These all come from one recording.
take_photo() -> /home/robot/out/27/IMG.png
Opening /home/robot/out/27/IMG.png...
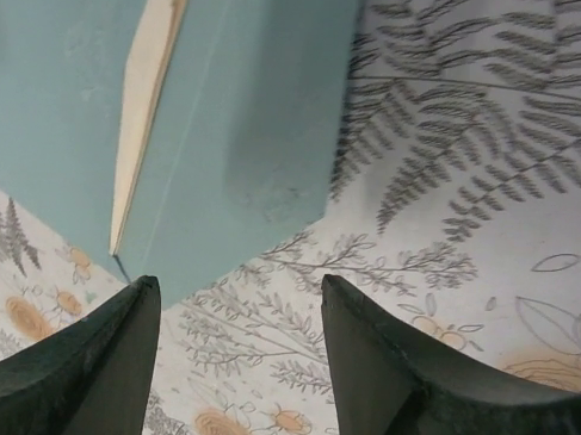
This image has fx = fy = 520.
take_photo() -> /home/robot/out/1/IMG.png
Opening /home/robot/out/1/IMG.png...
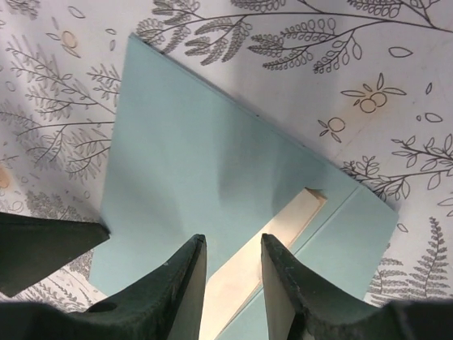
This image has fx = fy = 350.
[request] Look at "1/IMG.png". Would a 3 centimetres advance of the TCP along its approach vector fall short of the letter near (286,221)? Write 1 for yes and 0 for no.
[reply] 0
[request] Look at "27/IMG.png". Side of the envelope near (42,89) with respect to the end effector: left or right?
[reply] left
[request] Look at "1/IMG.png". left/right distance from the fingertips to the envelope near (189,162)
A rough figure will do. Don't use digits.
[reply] two centimetres to the left
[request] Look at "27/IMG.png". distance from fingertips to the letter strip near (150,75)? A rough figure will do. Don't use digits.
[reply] eight centimetres
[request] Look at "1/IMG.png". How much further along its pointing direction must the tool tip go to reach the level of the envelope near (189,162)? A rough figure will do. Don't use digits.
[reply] four centimetres
